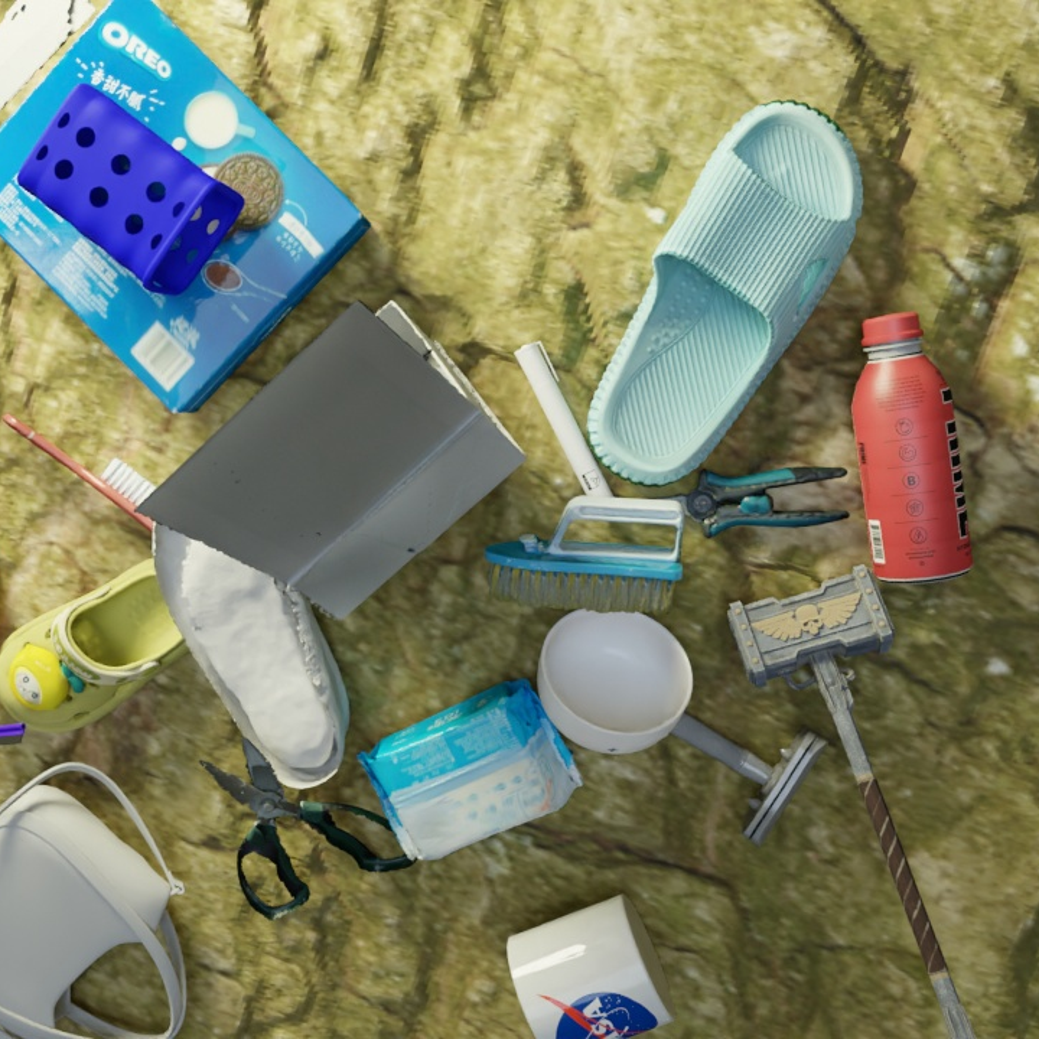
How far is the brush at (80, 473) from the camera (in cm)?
99.1
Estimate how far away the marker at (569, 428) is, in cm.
93.9
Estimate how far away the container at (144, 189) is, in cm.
87.8
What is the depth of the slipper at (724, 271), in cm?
88.9
